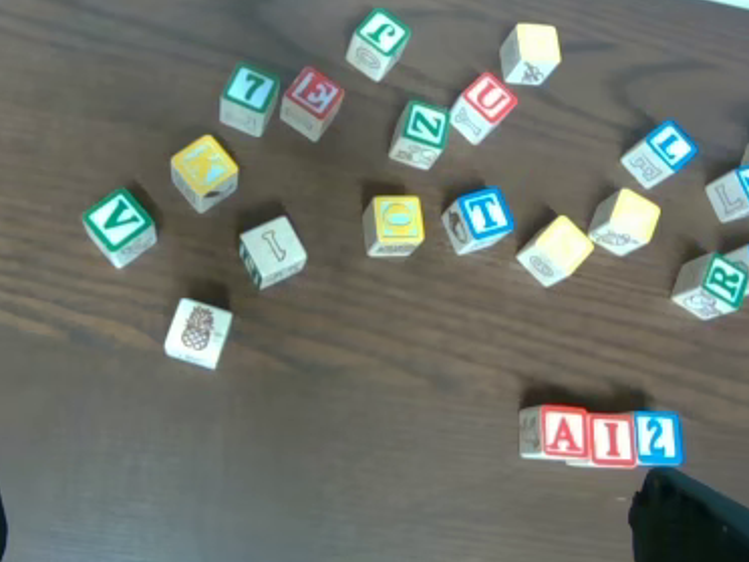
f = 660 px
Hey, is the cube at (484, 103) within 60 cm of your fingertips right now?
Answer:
yes
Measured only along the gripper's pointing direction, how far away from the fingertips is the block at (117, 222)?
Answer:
0.277 m
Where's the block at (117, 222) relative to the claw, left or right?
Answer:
left
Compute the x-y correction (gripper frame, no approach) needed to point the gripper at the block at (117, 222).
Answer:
0.111 m to the left, 0.065 m down
